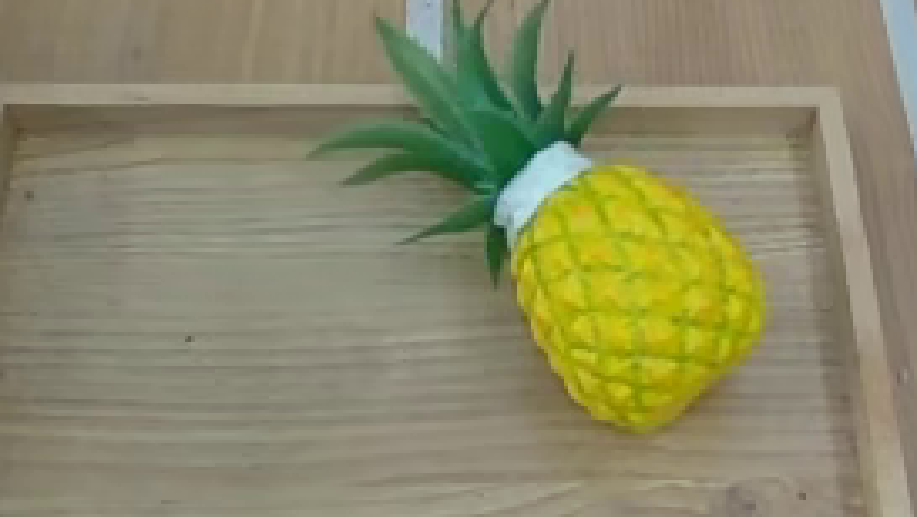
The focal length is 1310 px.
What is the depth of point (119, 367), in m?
0.359
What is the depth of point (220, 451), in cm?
34.9
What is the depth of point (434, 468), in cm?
35.0
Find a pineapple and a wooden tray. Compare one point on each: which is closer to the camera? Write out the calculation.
Pineapple: pixel (639, 300), depth: about 31.6 cm
Wooden tray: pixel (193, 384), depth: about 35.8 cm
Comparison: 31.6 < 35.8
Closer: pineapple
